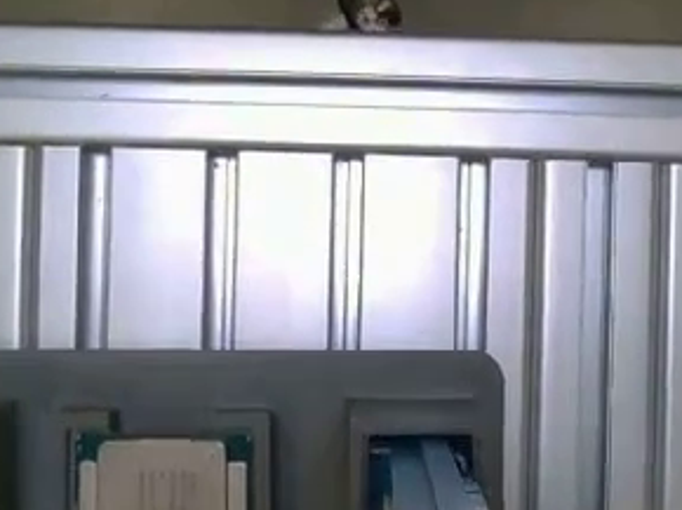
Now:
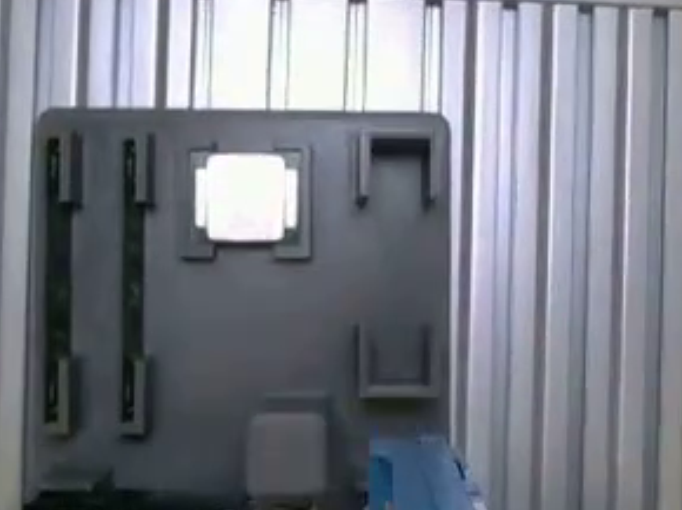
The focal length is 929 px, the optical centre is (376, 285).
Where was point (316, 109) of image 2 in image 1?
[281, 348]
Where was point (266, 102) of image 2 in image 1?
[202, 330]
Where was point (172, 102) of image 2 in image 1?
[48, 330]
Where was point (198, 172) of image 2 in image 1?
[85, 468]
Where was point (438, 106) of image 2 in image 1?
[484, 334]
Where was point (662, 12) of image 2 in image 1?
out of view
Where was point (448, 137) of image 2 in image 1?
[499, 392]
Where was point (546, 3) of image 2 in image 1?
[660, 159]
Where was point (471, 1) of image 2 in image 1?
[537, 157]
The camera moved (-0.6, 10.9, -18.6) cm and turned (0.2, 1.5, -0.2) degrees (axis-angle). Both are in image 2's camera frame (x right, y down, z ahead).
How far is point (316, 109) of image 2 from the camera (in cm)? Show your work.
In image 1: (281, 348)
Lens distortion: small
Without the rotation = (281, 348) rotated by (-0.2, -1.5, 0.2) degrees = (256, 351)
Parallax in y = 351 - 109 = 242 px
Pixels from centre = 351 - 285 = 66 px
Depth = (focal length * move down - pixels from centre * move ahead) / parallax = (929 * 10.9 - 66 * (-18.6)) / 242 = (10126.1 - (-1227.6)) / 242 = 11353.7 / 242 = 46.9 cm
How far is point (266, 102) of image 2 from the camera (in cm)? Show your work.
In image 1: (202, 330)
Lens distortion: small
Without the rotation = (202, 330) rotated by (-0.2, -1.5, 0.2) degrees = (177, 333)
Parallax in y = 333 - 102 = 231 px
Pixels from centre = 333 - 285 = 48 px
Depth = (focal length * move down - pixels from centre * move ahead) / parallax = (929 * 10.9 - 48 * (-18.6)) / 231 = (10126.1 - (-892.8)) / 231 = 11018.9 / 231 = 47.7 cm
